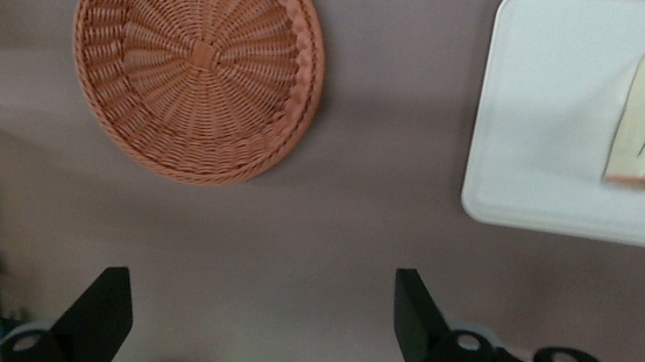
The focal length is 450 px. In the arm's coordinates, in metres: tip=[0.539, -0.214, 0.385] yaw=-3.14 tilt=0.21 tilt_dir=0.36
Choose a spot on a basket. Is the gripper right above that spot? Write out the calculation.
Basket: pixel (199, 55)
Spot straight below the gripper: (351, 98)
Offset right in the image ≈ -0.181 m
Offset up in the image ≈ 0.049 m
Image right, in the arm's axes = (cos(yaw), sin(yaw)) = (cos(-3.14), sin(-3.14)) = (-1.000, -0.002)
Image up, in the arm's axes = (-sin(yaw), cos(yaw)) = (0.002, -1.000)
Move = offset right × image right + offset up × image up = -0.181 × (-1.000, -0.002) + 0.049 × (0.002, -1.000) = (0.181, -0.049) m
New position = tip + move = (0.539, -0.214) + (0.181, -0.049) = (0.720, -0.263) m
Length of the move = √(0.181² + (-0.049)²) = 0.188 m
Lined up (within 0.02 m)? 0.188 ≥ 0.02, so no
